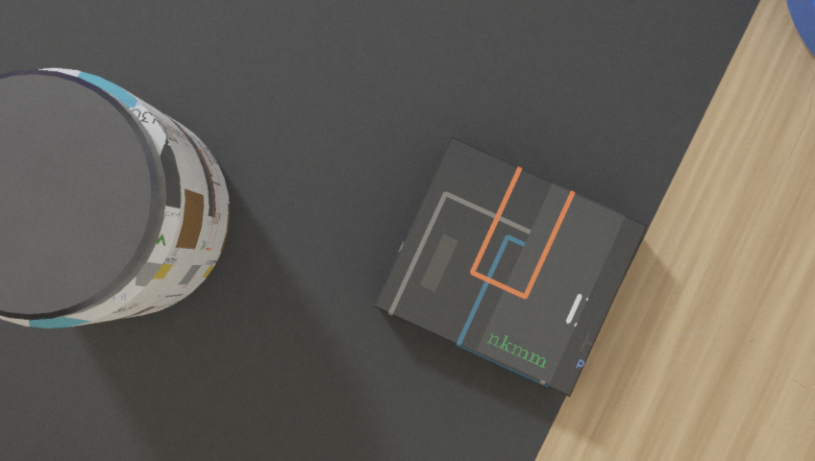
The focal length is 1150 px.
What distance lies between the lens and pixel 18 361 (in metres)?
0.492

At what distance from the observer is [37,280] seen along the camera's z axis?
1.208ft

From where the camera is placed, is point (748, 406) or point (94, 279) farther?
point (748, 406)

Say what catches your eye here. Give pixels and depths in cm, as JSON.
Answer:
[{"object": "box", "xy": [510, 266], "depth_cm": 46.2}]

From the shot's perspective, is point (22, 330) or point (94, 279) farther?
point (22, 330)

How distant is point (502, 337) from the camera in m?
0.461

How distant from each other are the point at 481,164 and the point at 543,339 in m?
0.074

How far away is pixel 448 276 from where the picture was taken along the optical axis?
1.516ft

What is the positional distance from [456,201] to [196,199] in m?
0.107

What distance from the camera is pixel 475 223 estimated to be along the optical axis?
1.518 feet

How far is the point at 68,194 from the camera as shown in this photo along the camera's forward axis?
369mm

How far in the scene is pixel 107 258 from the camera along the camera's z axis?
1.207 ft

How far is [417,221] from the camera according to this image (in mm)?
463

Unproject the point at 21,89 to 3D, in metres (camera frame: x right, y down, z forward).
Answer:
(-0.124, -0.045, 0.370)

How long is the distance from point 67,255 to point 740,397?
283 mm

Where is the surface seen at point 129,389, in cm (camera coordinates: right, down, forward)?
(-11.8, 6.8, 49.1)

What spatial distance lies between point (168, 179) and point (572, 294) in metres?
0.170

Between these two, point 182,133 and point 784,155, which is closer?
point 182,133
